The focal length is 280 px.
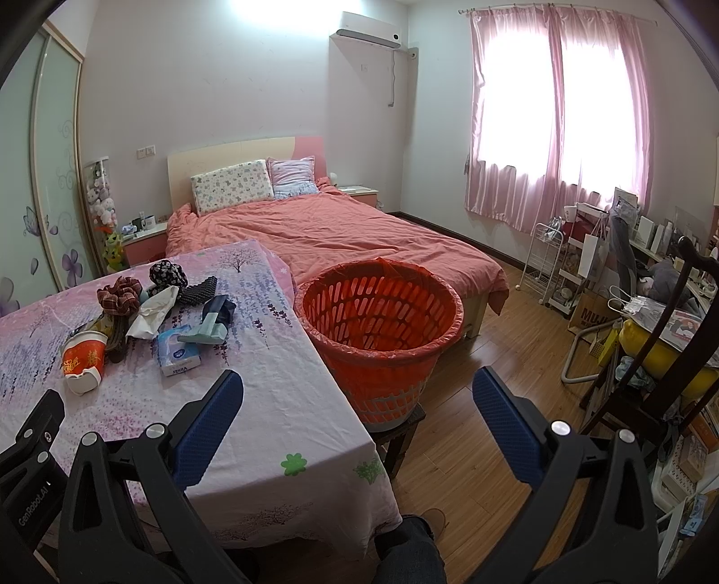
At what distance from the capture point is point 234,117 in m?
1.769

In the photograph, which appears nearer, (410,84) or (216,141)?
(216,141)

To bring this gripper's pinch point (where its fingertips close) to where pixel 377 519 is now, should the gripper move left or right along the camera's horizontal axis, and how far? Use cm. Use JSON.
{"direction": "right", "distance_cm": 2.9}

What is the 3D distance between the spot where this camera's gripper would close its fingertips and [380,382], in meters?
0.215

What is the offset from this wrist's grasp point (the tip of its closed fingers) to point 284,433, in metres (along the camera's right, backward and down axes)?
(-0.065, -0.081, 0.084)

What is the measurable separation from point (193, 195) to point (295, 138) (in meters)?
1.000

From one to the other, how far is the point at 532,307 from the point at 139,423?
196.0cm

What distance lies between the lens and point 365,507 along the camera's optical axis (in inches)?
10.18

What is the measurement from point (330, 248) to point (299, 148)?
1.481m

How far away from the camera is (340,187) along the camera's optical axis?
2.600 metres

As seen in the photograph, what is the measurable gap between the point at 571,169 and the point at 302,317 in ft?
6.900

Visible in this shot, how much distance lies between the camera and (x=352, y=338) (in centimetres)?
57.9

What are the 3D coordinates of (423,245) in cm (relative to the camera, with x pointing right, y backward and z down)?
(29.4, -124.6, -21.9)

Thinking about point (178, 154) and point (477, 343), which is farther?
point (178, 154)

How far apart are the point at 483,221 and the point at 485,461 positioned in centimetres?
210.9

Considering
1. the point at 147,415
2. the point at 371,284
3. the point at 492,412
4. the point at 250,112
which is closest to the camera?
the point at 492,412

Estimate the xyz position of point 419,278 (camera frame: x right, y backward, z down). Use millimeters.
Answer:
(108, -496, -26)

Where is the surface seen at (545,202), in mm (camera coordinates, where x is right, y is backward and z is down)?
(1383, -1650, -667)

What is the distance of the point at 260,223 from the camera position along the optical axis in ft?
5.027

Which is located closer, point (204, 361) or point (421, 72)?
point (204, 361)

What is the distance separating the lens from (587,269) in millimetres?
1193

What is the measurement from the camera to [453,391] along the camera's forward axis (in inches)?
41.45

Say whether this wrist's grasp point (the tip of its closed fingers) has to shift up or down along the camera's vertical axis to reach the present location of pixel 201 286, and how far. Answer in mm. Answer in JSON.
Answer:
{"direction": "up", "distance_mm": 46}

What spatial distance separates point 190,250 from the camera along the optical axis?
1.193 metres

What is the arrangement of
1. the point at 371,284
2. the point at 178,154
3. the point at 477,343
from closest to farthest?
the point at 371,284
the point at 477,343
the point at 178,154

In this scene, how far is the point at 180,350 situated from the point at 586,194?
2.228 meters

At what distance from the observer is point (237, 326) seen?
0.331m
